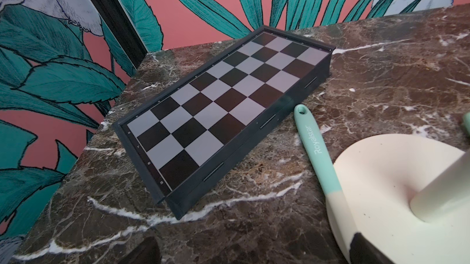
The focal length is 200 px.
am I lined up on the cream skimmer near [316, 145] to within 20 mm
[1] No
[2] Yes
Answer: 1
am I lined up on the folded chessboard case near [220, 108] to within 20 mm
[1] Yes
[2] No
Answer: 2
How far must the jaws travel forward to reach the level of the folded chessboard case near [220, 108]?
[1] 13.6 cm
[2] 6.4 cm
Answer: 1
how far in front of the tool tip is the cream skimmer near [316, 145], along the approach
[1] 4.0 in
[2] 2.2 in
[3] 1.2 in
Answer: 1
